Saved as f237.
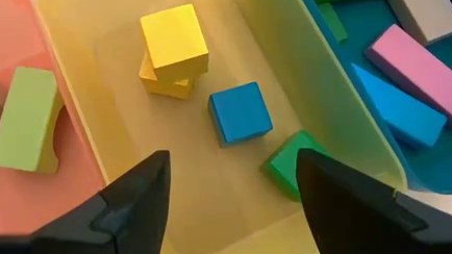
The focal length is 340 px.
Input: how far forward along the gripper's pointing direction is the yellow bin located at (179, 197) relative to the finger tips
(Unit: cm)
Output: The forward distance from the fingertips along the gripper's pointing direction to the yellow bin located at (179, 197) is 8.7cm.
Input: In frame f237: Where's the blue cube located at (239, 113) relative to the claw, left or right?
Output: Relative to the gripper, the blue cube located at (239, 113) is on the right.
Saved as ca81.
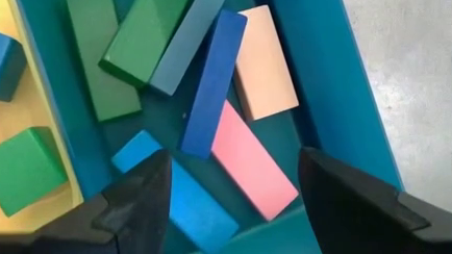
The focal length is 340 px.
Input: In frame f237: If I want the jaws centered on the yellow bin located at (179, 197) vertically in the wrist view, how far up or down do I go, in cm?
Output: In the tool frame, the up-or-down offset from the tool line to the yellow bin located at (179, 197) is 7.0cm down.
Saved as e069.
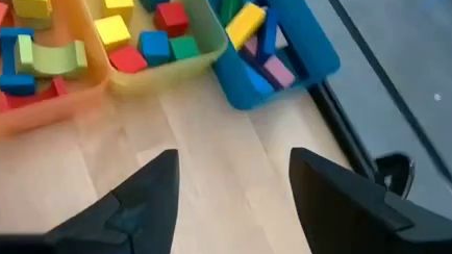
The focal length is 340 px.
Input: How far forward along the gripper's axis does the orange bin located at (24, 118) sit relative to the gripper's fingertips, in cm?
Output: The fingertips would come level with the orange bin located at (24, 118) after a forward move of 17.2cm.
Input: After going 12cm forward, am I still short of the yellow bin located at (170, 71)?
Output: yes
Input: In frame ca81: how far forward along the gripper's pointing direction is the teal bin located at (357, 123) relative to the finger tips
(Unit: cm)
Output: Projected onto the approach axis, the distance from the fingertips to the teal bin located at (357, 123) comes to 5.1cm.
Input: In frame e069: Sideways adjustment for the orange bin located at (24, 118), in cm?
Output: To be in line with the orange bin located at (24, 118), the fingertips should slide 16.1cm to the left.
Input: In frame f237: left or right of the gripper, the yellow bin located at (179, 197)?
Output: To center on the yellow bin located at (179, 197), the arm must translate left.
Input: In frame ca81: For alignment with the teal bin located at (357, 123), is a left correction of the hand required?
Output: no
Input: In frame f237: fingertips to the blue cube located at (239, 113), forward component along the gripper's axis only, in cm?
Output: Moving straight along its axis, the tool tip reaches the level of the blue cube located at (239, 113) after 8.6cm.
